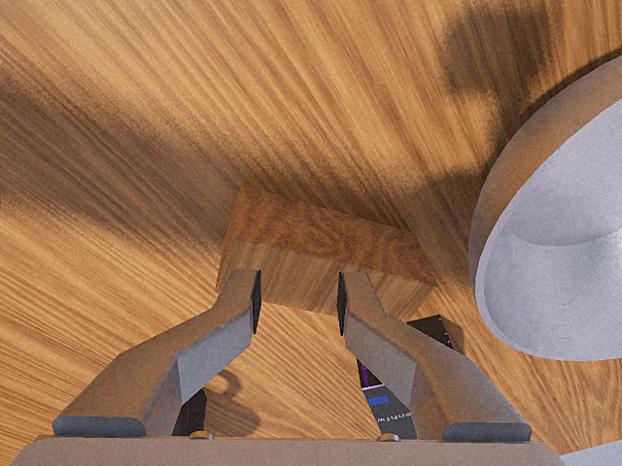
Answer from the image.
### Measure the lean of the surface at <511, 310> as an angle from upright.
21 degrees

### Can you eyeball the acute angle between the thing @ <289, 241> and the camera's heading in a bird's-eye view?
66 degrees

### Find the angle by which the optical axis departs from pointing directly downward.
39 degrees

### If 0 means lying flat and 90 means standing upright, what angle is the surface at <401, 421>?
0 degrees

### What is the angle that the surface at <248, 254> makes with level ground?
0 degrees

